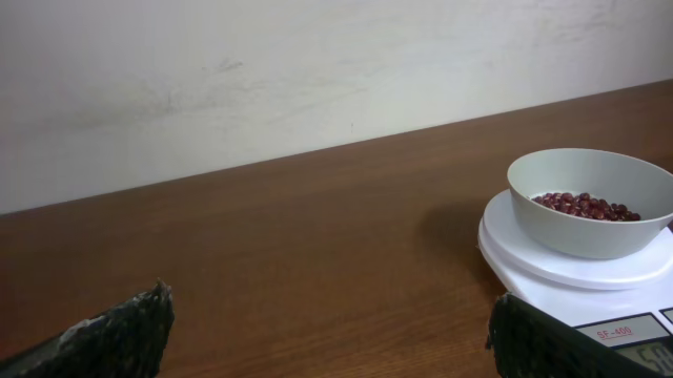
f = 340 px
The left/right displacement of the bowl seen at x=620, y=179 relative to the tool tip is 10.0 in to the right.
Right now, the scale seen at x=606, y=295 is 10.3 in from the gripper tips.
